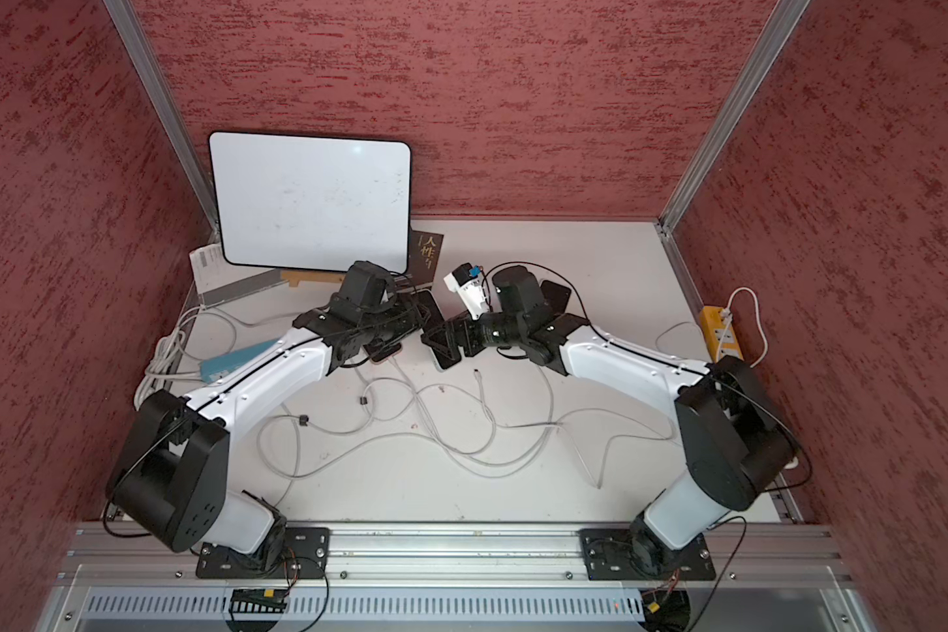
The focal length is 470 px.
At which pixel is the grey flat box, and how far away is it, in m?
(219, 284), 1.088 m
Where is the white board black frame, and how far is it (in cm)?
(284, 201), 100.7 cm
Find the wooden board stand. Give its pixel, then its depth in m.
(294, 278), 1.091 m
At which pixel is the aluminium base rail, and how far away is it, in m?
(508, 558), 0.765 m
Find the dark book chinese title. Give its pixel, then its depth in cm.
(425, 246), 116.0 cm
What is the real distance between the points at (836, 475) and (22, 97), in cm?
136.2
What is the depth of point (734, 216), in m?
1.02
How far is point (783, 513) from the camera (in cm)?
82.1
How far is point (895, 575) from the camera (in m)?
0.67
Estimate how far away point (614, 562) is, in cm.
74.3
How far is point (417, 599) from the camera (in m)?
0.72
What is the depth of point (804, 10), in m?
0.84
